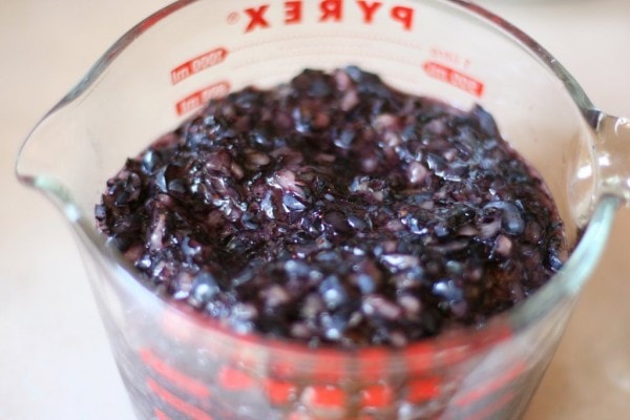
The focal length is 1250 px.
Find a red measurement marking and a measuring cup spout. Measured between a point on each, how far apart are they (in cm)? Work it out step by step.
Red measurement marking: pixel (174, 375), depth: about 28.9 cm
Measuring cup spout: pixel (51, 158), depth: about 30.8 cm
Difference in the image plane: about 6.0 cm
Depth difference = 30.8 - 28.9 = 1.9 cm
Total distance = sqrt(difference in the image plane^2 + depth difference^2) = sqrt(6.0^2 + 1.9^2) = 6.3 cm
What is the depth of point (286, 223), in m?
0.320
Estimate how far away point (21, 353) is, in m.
0.360
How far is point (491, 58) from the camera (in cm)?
35.6
